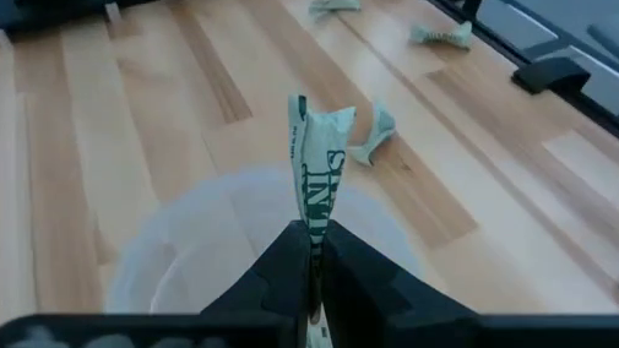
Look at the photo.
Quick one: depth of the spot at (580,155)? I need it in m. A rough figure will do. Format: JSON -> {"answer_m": 0.29}
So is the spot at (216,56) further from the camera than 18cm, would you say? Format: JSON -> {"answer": true}
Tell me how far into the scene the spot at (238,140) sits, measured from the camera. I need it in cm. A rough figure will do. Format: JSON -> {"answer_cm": 29}
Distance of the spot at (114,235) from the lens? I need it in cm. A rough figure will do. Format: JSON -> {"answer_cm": 24}
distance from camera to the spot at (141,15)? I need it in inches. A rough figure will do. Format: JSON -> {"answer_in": 16}
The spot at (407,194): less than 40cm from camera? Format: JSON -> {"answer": true}
